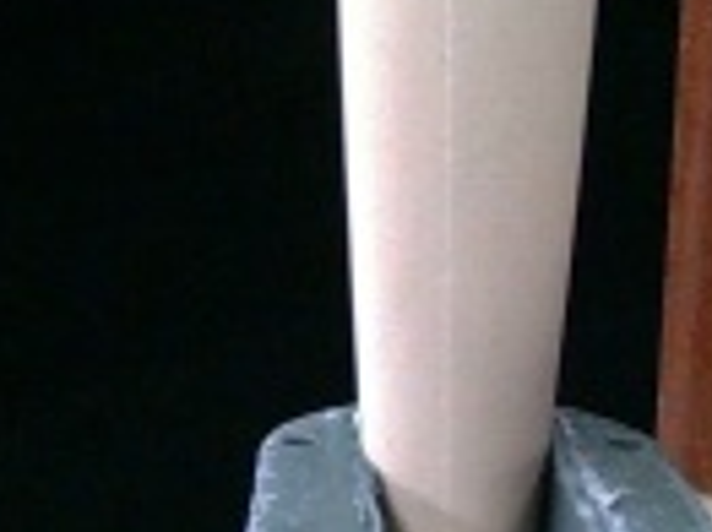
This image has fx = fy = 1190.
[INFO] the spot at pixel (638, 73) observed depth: 1.303 m.
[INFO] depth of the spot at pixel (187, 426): 1.220 m.
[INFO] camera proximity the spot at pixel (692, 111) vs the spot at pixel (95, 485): The spot at pixel (692, 111).
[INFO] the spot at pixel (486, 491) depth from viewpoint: 0.089 m.
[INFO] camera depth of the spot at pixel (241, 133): 1.145 m.
